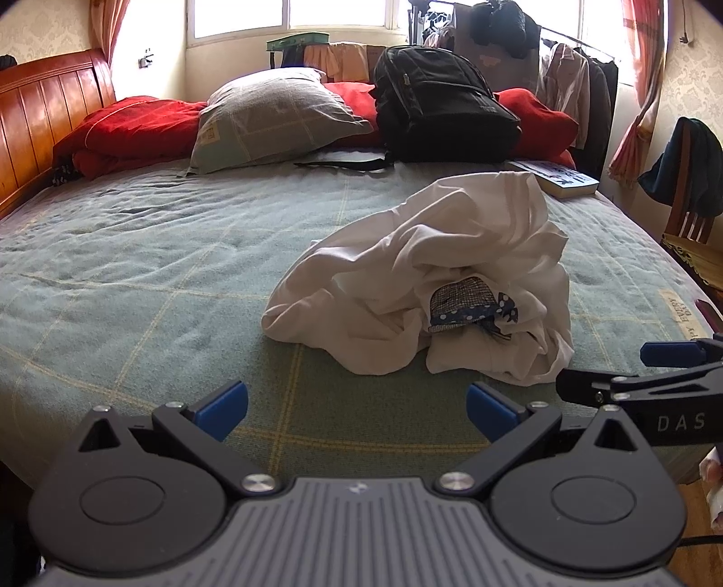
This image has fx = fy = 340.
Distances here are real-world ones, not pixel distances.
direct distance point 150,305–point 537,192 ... 392 millimeters.
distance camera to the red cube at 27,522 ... Not in view.
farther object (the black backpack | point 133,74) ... Point 133,74.
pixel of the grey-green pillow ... 271,117
